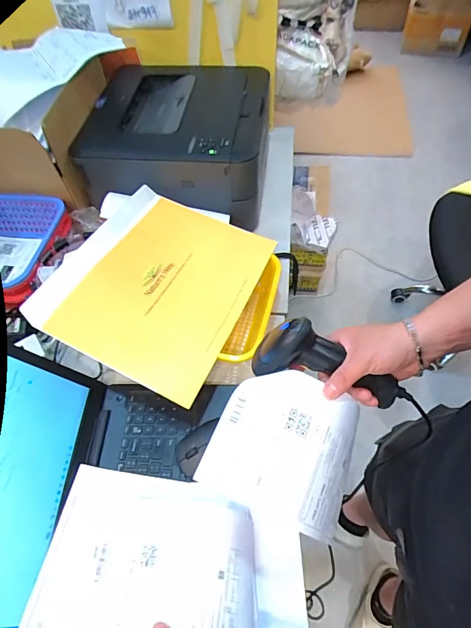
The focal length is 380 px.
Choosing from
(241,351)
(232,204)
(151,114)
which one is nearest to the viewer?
(241,351)

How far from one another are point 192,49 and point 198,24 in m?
0.07

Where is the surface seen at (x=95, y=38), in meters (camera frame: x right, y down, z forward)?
(-0.286, -0.563, 0.787)

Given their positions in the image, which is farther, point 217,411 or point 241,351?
point 241,351

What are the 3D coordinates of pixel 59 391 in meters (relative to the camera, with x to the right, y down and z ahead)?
(-0.259, 0.114, 0.566)

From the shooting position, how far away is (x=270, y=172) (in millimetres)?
930

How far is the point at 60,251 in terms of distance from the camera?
2.264 ft

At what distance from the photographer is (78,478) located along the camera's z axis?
1.788 feet

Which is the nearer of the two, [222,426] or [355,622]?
[222,426]

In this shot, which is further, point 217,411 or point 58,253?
point 58,253

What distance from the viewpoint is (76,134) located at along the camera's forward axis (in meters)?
0.75

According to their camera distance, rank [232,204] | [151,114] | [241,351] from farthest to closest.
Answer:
[151,114] → [232,204] → [241,351]

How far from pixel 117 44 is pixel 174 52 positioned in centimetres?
14.9

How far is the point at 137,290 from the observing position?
24.01 inches

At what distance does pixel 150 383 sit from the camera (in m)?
0.54

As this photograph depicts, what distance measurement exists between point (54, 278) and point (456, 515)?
578 mm

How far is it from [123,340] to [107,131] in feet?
1.56

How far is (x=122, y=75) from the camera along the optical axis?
2.934ft

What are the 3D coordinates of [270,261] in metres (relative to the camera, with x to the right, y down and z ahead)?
(0.062, -0.092, 0.677)

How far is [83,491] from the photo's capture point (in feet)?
1.76

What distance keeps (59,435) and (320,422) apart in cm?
37.8

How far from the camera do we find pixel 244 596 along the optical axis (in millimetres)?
437

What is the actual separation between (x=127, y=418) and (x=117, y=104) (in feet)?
2.24
